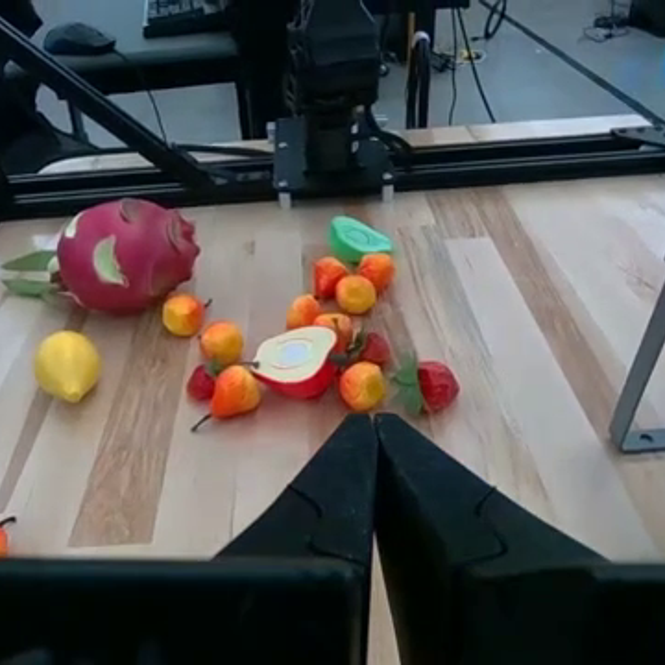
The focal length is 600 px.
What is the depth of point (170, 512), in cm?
33.9
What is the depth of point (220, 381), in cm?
38.8
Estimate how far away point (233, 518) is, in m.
0.333
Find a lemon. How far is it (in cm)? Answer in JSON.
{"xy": [67, 366], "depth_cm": 39.6}
